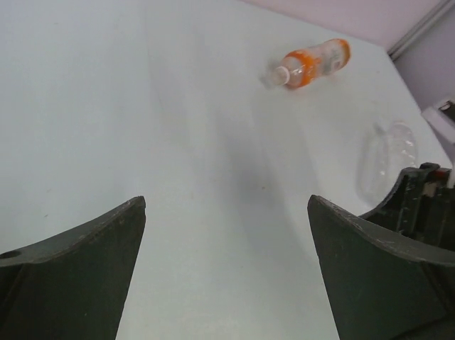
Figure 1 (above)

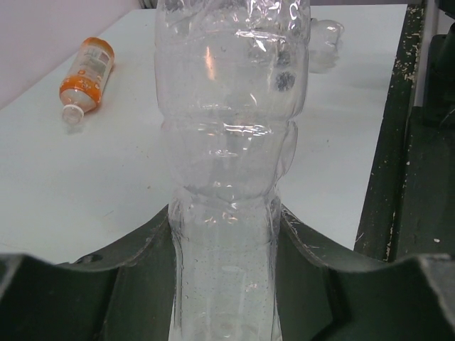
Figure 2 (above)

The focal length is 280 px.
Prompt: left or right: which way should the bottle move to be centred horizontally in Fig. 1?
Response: Left

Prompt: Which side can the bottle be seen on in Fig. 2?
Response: Left

